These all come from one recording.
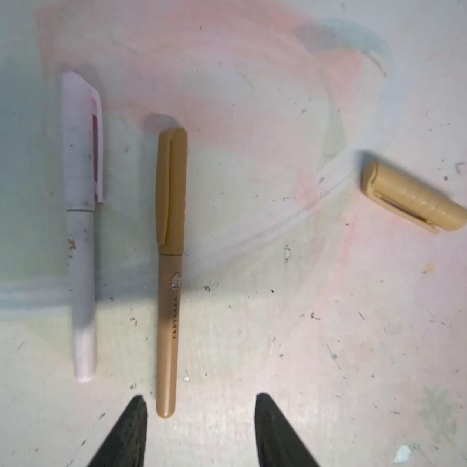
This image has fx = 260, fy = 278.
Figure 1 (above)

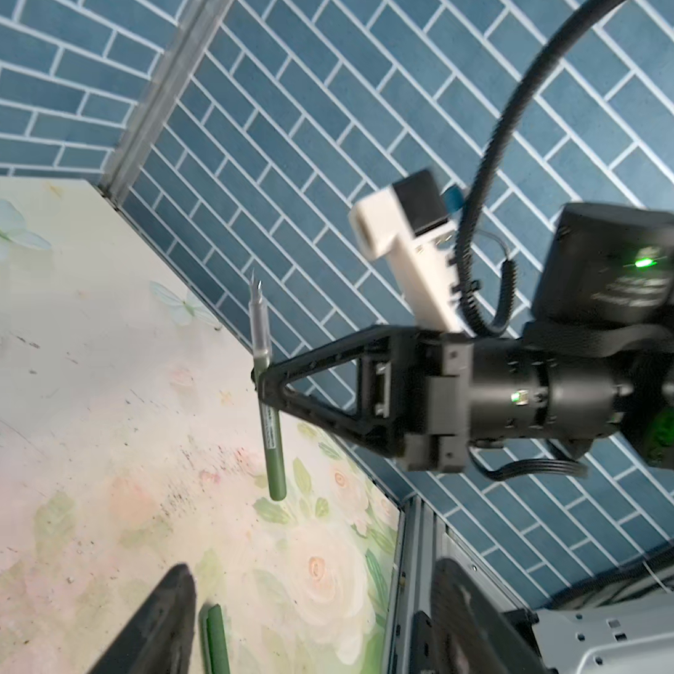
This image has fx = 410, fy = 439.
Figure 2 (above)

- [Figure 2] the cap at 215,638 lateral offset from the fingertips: Left by 76 millimetres
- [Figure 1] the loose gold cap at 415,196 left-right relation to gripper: Right
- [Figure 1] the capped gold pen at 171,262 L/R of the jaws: Left
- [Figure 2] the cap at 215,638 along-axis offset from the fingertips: 140 millimetres
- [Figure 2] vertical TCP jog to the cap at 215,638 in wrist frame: Down by 269 millimetres
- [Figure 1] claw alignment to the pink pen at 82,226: Left by 54 millimetres, up by 43 millimetres
